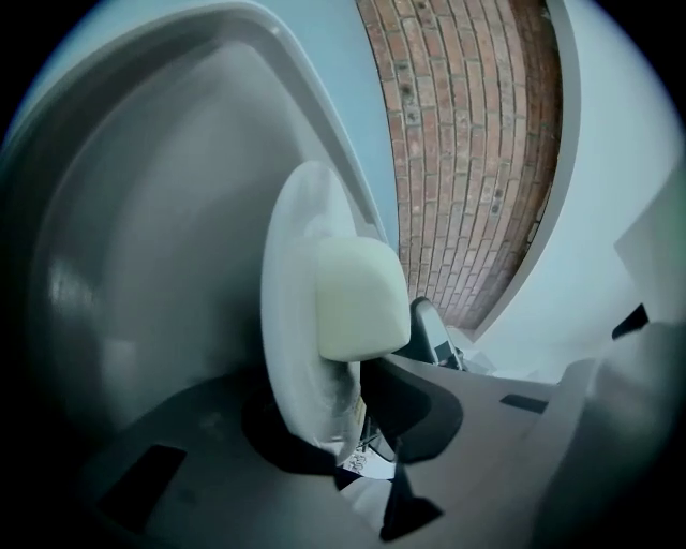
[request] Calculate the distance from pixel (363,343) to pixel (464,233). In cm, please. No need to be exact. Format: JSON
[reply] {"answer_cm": 84}
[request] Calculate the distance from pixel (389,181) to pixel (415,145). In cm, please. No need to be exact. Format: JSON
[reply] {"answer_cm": 21}
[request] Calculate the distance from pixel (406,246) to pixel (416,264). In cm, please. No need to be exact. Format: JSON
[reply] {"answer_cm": 14}
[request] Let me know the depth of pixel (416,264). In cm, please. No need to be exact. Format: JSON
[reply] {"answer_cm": 87}
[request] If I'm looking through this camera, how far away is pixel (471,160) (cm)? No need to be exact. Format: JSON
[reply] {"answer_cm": 44}
